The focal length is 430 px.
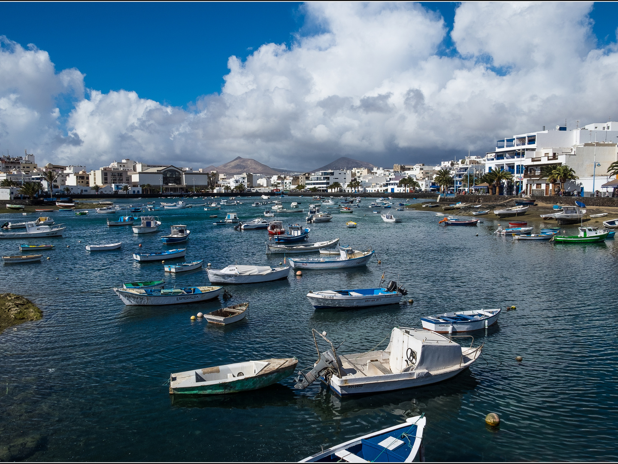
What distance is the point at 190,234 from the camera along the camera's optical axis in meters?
76.8

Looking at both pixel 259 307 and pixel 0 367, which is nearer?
pixel 0 367

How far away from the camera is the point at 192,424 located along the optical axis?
53.2ft

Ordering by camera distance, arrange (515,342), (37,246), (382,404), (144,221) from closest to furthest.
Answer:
(382,404), (515,342), (37,246), (144,221)

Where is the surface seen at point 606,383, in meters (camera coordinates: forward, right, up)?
(18.76, 13.05, -6.66)

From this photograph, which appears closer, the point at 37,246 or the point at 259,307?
the point at 259,307

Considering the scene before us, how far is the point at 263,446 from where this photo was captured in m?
14.9

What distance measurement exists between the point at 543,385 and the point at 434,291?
15284mm

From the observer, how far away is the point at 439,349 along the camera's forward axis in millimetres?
18947

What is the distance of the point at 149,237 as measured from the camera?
238 ft

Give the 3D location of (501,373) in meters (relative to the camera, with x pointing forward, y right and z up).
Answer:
(19.92, 8.99, -6.60)

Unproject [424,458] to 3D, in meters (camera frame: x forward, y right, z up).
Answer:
(13.74, 3.71, -7.29)

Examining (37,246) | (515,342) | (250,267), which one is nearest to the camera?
(515,342)

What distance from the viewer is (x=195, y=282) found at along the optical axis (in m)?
38.9

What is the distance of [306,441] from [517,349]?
1340 centimetres

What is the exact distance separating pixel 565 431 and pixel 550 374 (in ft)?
14.9

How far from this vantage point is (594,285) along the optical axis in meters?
34.5

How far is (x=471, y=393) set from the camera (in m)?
18.2

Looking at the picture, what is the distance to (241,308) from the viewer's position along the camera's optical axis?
92.7 feet

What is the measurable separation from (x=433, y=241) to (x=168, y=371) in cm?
4968

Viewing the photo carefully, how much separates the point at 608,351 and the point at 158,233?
236 ft

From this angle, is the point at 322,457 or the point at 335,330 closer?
the point at 322,457

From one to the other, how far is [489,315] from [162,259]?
37612 mm
